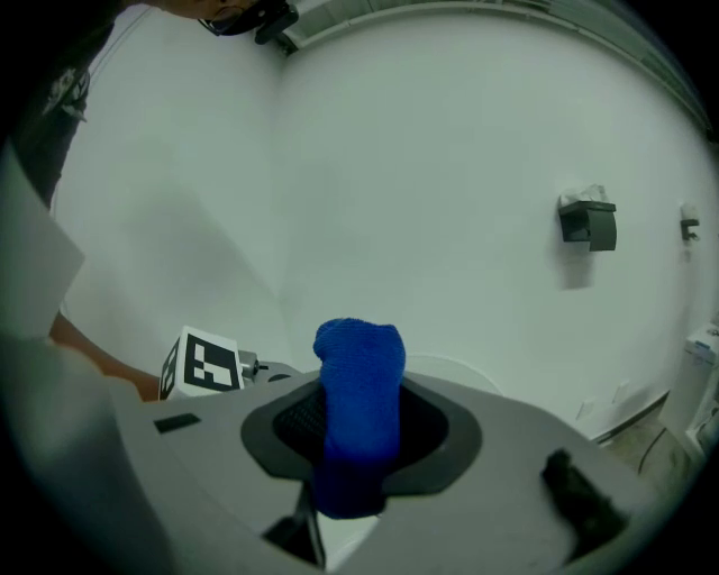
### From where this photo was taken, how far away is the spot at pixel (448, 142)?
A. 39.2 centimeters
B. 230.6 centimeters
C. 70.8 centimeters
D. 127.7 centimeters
A

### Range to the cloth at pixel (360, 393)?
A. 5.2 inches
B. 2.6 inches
B

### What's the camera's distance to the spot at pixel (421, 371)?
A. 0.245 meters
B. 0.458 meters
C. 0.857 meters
A

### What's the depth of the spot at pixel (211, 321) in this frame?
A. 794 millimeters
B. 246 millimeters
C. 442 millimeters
C

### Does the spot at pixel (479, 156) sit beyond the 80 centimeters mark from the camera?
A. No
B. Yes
A

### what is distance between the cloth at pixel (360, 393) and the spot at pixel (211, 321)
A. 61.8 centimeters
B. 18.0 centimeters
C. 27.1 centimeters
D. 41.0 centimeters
A

